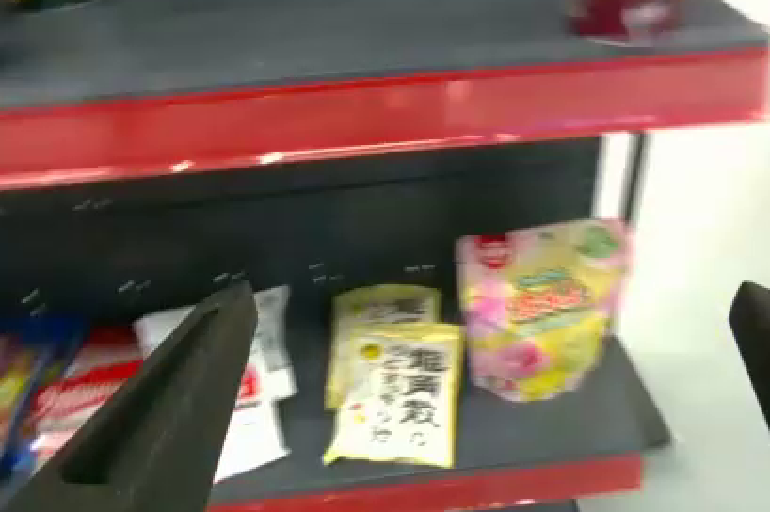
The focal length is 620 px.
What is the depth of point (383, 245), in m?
0.804
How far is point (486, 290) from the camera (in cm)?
61.7
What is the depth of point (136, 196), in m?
0.726
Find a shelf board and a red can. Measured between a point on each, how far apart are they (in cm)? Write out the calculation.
Shelf board: at (166, 80), depth ≈ 33.9 cm
Red can: at (629, 17), depth ≈ 33.6 cm
Difference in the image plane ≈ 25.4 cm
Depth difference = 33.9 - 33.6 = 0.3 cm
Straight-line distance = √(difference in the image plane² + depth difference²) = √(25.4² + 0.3²) = 25.4 cm
